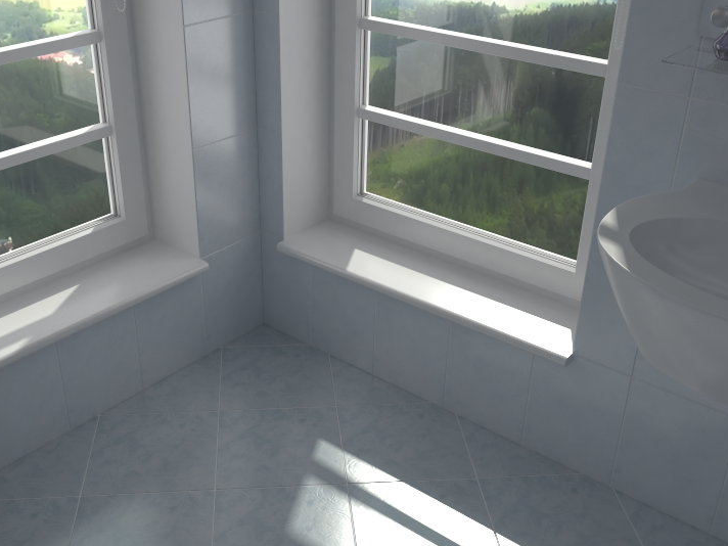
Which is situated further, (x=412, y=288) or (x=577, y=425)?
(x=412, y=288)

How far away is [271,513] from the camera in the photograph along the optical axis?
7.14 feet

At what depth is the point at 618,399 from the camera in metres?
2.19

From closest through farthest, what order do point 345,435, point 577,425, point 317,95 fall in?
point 577,425 → point 345,435 → point 317,95

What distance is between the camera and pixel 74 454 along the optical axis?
235 cm

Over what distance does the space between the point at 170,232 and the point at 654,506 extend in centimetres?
153

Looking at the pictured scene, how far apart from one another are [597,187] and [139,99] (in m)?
1.27

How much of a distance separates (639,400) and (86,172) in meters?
1.55

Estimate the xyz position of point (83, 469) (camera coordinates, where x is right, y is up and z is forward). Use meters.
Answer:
(-0.72, -0.51, 2.29)

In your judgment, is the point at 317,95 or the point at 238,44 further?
the point at 317,95

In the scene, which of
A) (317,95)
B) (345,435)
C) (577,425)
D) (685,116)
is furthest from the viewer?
(317,95)

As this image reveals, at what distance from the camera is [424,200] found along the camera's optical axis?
2627 mm

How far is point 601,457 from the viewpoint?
90.0 inches

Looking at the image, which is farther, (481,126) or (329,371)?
(329,371)

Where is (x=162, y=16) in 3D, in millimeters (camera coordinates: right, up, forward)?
(-526, 666, 2360)

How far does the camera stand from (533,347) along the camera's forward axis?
2261 millimetres

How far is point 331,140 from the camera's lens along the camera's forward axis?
2.78m

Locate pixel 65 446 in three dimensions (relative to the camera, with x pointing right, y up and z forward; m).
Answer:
(-0.80, -0.46, 2.38)

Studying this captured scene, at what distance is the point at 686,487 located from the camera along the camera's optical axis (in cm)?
216

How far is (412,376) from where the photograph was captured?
261 centimetres

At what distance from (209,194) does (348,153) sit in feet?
1.45

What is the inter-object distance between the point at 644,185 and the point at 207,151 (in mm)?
1186

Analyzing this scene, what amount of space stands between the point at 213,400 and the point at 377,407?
473 mm
